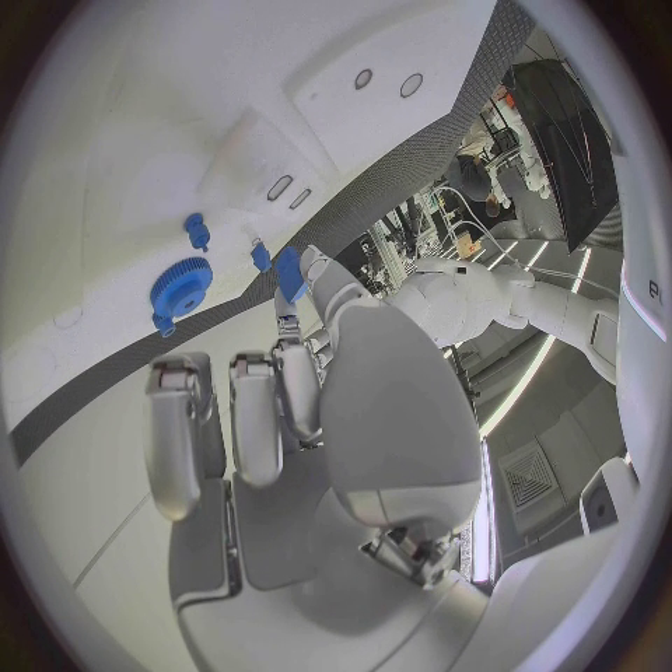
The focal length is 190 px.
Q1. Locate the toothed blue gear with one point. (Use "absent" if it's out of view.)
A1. <179, 287>

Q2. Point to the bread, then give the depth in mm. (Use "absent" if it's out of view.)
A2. absent

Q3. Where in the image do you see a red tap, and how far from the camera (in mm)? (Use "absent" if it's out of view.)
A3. absent

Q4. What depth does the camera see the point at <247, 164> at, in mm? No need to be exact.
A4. around 89 mm

